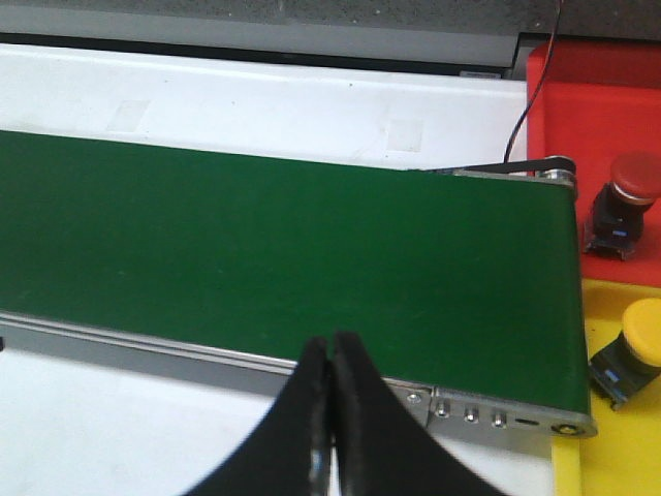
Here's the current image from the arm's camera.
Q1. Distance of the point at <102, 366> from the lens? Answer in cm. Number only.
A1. 36.2

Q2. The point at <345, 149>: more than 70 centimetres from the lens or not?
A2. no

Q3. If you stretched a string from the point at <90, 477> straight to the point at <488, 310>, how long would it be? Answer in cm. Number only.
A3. 26.3

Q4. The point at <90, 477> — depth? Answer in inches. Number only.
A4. 12.6

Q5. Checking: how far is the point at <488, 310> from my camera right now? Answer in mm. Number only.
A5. 286

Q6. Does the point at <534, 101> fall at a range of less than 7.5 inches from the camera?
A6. no

